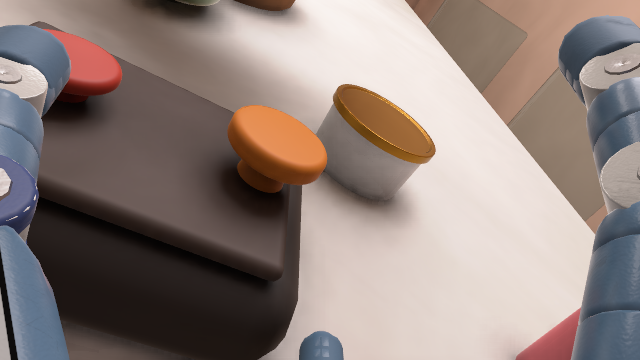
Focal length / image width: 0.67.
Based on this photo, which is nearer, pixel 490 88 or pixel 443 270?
pixel 443 270

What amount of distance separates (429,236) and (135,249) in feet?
1.042

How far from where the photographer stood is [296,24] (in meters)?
0.786

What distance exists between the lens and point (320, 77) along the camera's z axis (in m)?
0.630

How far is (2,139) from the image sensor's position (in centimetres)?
7.6

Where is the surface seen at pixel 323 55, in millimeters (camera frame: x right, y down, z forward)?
(6, -208, 724)

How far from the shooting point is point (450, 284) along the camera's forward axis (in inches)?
15.08

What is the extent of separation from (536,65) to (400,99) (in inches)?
63.42

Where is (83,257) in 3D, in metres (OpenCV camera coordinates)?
(-0.090, 0.030, 0.165)

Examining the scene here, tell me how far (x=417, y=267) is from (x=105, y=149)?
0.901 ft

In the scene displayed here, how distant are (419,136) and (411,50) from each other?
0.836 metres

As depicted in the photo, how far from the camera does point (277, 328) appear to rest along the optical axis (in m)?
0.192

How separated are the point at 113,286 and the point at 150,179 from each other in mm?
46

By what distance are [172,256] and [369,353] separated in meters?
0.153

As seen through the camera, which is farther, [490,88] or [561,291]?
[490,88]

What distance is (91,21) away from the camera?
1.351 ft

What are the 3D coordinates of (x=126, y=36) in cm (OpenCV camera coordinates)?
(-18.9, -14.0, 42.5)

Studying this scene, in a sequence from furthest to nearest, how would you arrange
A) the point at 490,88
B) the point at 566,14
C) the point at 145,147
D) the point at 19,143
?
the point at 490,88
the point at 566,14
the point at 145,147
the point at 19,143

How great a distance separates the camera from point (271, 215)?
210 mm

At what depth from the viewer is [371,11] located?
137.5 cm

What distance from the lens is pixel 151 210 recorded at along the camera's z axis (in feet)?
0.569

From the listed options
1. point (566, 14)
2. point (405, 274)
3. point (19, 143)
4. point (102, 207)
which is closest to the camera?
point (19, 143)

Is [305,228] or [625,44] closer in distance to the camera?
[625,44]
